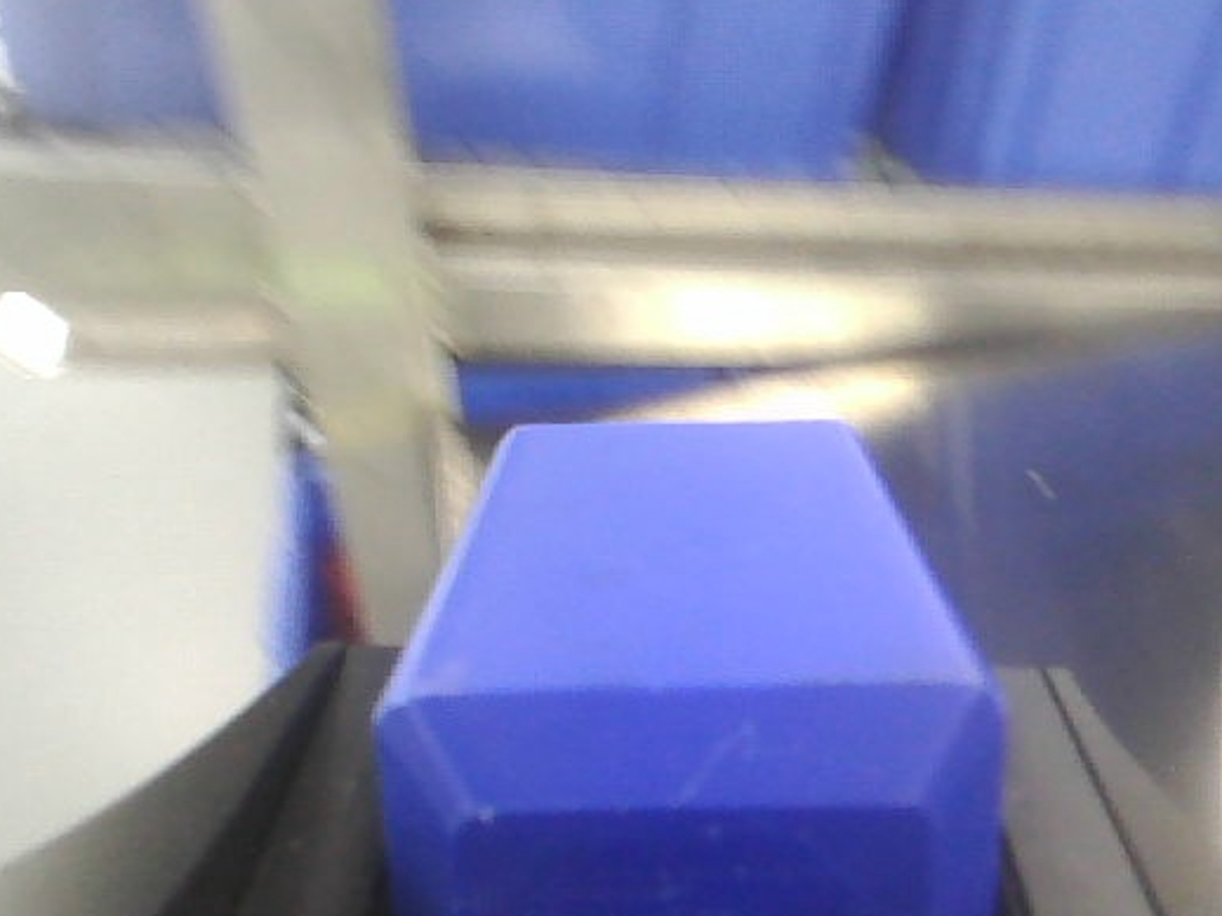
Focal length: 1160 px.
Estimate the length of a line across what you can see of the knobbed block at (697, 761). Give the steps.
True size ≈ 4.1 cm
Endpoints: (377, 761), (1001, 761)
Size in the image = 1001 - 377 = 624 px
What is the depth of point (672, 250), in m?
0.591
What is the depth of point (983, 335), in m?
0.626
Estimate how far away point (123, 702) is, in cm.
133.3
